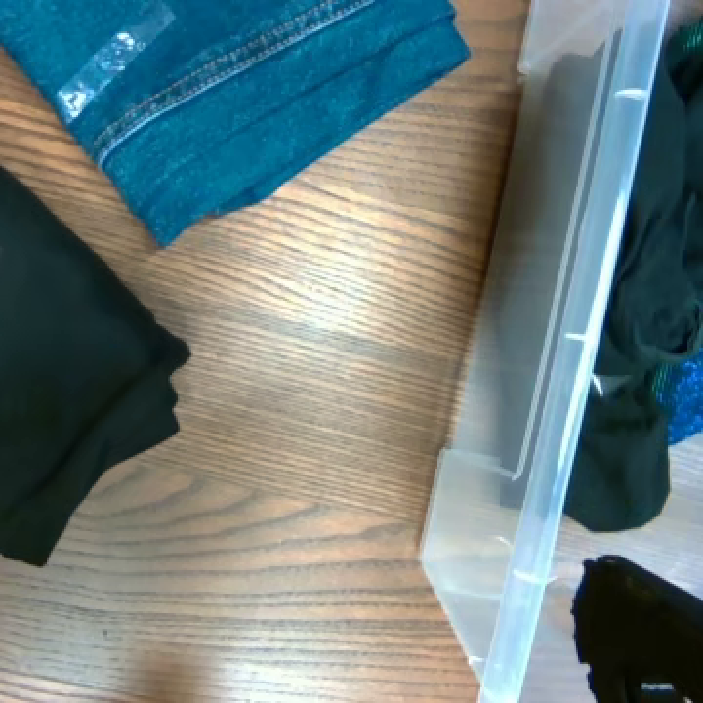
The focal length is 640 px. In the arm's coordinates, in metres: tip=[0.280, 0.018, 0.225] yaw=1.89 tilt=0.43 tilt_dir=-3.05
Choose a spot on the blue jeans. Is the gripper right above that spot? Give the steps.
Blue jeans: pixel (262, 77)
Spot straight below the gripper: (234, 402)
Offset right in the picture ≈ 0.010 m
Offset up in the picture ≈ 0.149 m
Picture right, in the arm's axes = (cos(yaw), sin(yaw)) = (cos(1.89), sin(1.89)) = (-0.314, 0.949)
Picture up, in the arm's axes = (-sin(yaw), cos(yaw)) = (-0.949, -0.314)
Move = offset right × picture right + offset up × picture up = 0.010 × (-0.314, 0.949) + 0.149 × (-0.949, -0.314) = (-0.145, -0.037) m
New position = tip + move = (0.280, 0.018) + (-0.145, -0.037) = (0.135, -0.019) m
Length of the move = √((-0.145)² + (-0.037)²) = 0.150 m
Lined up (within 0.02 m)? 0.150 ≥ 0.02, so no
